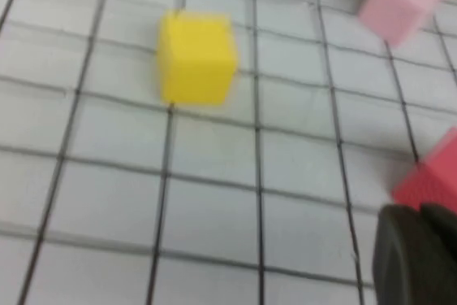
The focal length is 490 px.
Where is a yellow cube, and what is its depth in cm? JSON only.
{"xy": [196, 56], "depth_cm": 23.7}
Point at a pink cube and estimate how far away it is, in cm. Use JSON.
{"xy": [402, 0], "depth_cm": 32.7}
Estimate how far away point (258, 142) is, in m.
0.262
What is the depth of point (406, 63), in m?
0.339
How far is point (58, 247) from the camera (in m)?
0.204
